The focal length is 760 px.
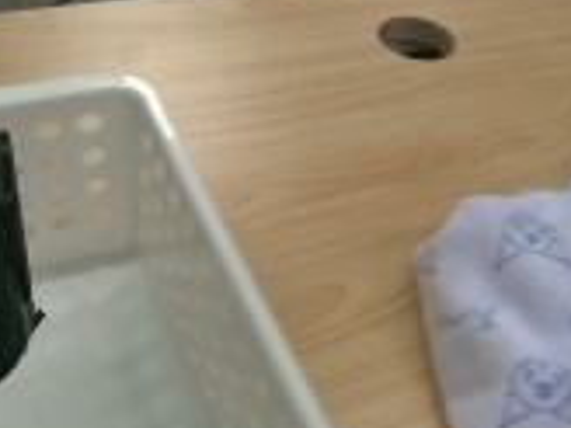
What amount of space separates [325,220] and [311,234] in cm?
1.2

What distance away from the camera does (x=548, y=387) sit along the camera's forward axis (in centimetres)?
26.0

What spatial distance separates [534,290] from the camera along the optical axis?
0.911ft

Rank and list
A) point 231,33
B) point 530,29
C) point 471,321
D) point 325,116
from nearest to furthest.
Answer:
point 471,321 → point 325,116 → point 231,33 → point 530,29

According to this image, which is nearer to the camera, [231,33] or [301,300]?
[301,300]

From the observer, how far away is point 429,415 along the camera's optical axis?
28.7 centimetres

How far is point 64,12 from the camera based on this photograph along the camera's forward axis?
45.3cm

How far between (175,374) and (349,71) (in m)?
0.221

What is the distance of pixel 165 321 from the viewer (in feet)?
0.992

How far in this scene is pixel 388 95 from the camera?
0.426 metres

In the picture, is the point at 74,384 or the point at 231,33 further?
the point at 231,33

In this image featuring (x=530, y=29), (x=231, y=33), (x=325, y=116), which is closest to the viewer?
(x=325, y=116)

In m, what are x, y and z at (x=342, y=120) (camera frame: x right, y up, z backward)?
(0.032, 0.051, -0.407)

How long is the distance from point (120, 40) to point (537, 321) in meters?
0.288

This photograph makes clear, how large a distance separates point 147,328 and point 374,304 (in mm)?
93

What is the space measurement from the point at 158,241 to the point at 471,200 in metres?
0.124

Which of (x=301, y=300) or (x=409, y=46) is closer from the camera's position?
(x=301, y=300)

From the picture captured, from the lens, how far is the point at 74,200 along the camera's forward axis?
299 millimetres

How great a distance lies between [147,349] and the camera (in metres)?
0.295

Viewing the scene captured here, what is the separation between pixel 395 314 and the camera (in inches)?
12.52

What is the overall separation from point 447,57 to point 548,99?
0.217ft

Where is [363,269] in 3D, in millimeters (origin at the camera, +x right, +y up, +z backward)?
(35, -24, -334)

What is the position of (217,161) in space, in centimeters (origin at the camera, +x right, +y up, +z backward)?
(-3.3, 2.6, -37.5)
